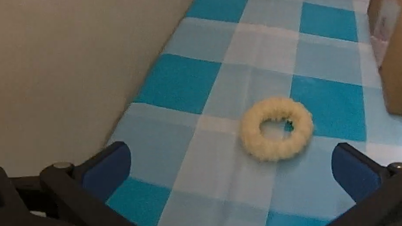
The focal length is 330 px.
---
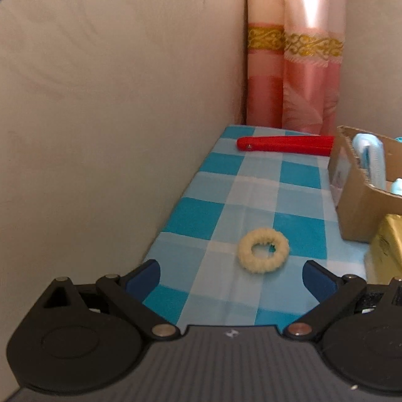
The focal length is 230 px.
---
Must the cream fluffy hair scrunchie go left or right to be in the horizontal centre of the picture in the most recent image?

left

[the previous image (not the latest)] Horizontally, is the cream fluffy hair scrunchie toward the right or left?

right

